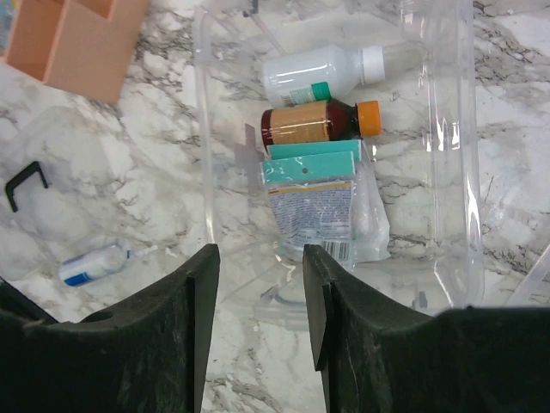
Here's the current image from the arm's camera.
### Should the gripper move to the right or to the left in order to line up with the white bottle?
right

### I need the printed packet lined up with the gripper without moving the gripper. Should I move it left or right, as it appears in the image?
left

### Which way, up or down in the image, would the white bottle have to slide to end up at the printed packet?
down

### Please indicate whether the gripper jaws are to the right or left of the orange cap seen at (369, 119) in the image.
left

### From the camera's view, is my hand to the left of the teal box seen at (311, 159)?
yep

### Using the white bottle as the anchor, which vertical direction in the image is the teal box seen at (311, 159)? Answer up or down.
down

### If the gripper were moved 400 millimeters forward, would its fingertips pass beyond the white bottle?
yep

